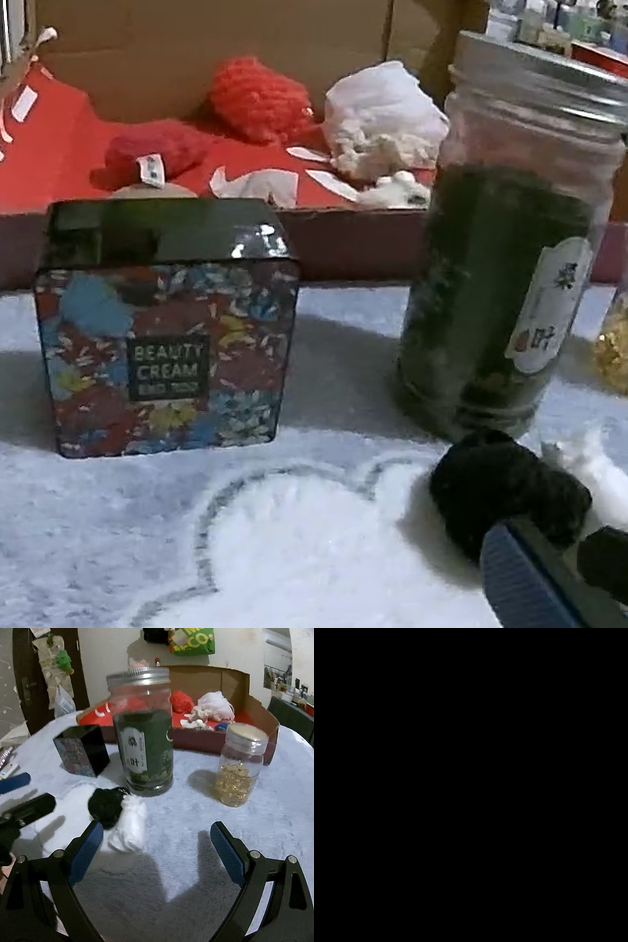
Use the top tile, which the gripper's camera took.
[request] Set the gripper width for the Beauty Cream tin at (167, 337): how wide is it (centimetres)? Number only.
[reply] 6.8
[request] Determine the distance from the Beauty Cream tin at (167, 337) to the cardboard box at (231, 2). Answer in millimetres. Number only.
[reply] 363
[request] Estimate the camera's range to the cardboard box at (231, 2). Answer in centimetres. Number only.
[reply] 40.8
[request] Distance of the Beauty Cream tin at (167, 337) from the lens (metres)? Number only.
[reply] 0.158
